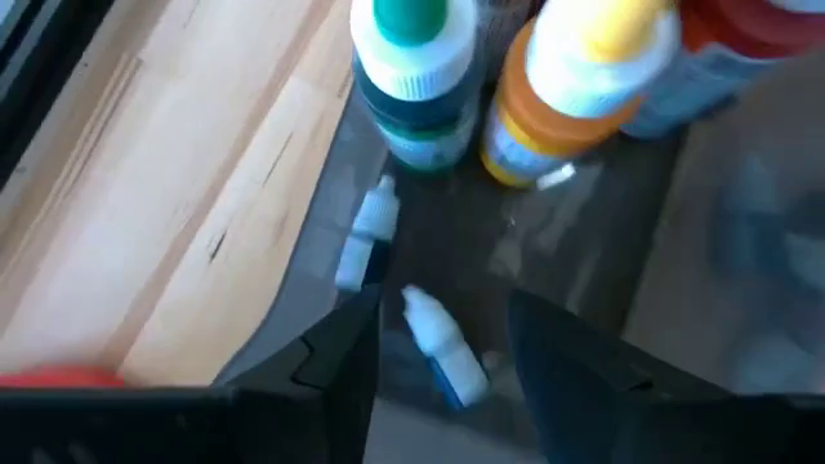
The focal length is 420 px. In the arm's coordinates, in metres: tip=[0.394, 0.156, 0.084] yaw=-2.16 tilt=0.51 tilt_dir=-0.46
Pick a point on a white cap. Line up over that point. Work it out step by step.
White cap: pixel (377, 218)
Going straight down, the gripper lands at: (451, 305)
Error right in the picture ≈ -0.029 m
Error up in the picture ≈ 0.034 m
Picture right, in the arm's axes = (cos(yaw), sin(yaw)) = (cos(-2.16), sin(-2.16)) = (-0.556, -0.831)
Picture up, in the arm's axes = (-sin(yaw), cos(yaw)) = (0.831, -0.556)
Move = error right × picture right + error up × picture up = -0.029 × (-0.556, -0.831) + 0.034 × (0.831, -0.556) = (0.044, 0.005) m
New position = tip + move = (0.394, 0.156) + (0.044, 0.005) = (0.438, 0.161) m
Distance to move = √(0.044² + 0.005²) = 0.044 m
Lined up already (within 0.02 m)? 0.044 ≥ 0.02, so no
